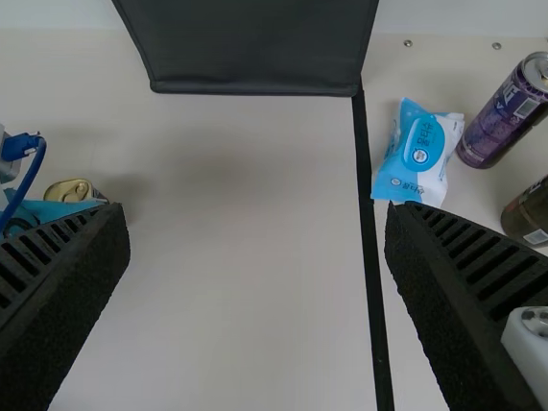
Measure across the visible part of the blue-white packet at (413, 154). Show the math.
Real span ≈ 7.2 cm
Endpoints: (388, 147), (445, 164)
Span in pixels = √((445 − 388)² + (164 − 147)²) = 59 px
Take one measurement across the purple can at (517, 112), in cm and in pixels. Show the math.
Real span ≈ 5.4 cm
Endpoints: (496, 91), (532, 127)
Span in pixels = √((532 − 496)² + (127 − 91)²) = 51 px
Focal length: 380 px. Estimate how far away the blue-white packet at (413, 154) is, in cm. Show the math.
Distance = focal length × real span / span in pixels = 380 × 7.2 / 59 = 46.4 cm
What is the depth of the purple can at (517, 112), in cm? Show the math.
Distance = focal length × real span / span in pixels = 380 × 5.4 / 51 = 40.2 cm
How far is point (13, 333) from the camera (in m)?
0.065
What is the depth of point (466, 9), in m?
0.560
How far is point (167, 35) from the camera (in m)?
0.455
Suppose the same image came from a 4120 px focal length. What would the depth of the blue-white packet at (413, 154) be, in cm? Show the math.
Distance = focal length × real span / span in pixels = 4120 × 7.2 / 59 = 502.8 cm
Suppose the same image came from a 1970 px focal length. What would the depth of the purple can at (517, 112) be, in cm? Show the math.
Distance = focal length × real span / span in pixels = 1970 × 5.4 / 51 = 208.6 cm
